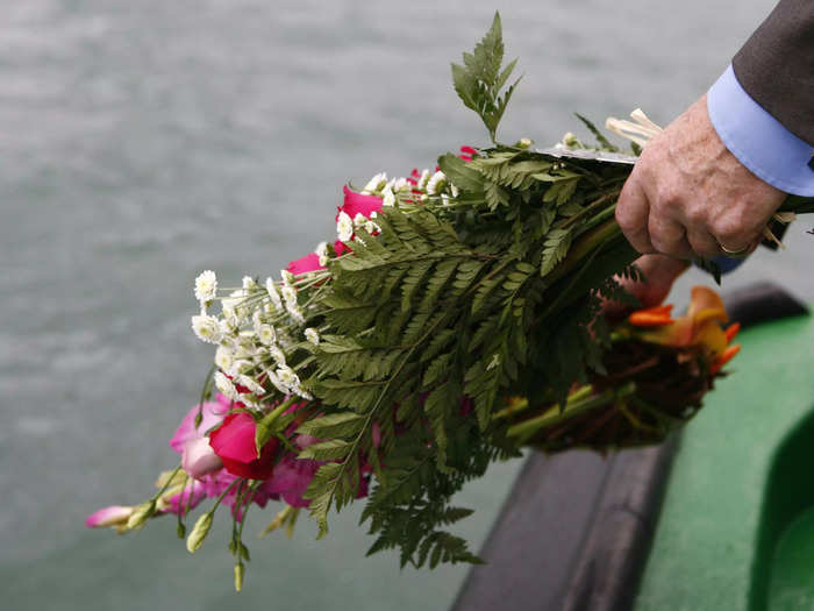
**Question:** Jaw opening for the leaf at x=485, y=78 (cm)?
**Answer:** 4.2 cm

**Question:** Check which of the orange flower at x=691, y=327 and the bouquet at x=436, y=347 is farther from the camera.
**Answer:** The orange flower is the more distant one.

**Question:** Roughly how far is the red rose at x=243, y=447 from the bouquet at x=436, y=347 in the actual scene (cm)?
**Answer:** I'd say 13.5 cm.

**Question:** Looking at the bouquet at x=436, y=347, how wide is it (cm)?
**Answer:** Best guess: 24.7 cm.

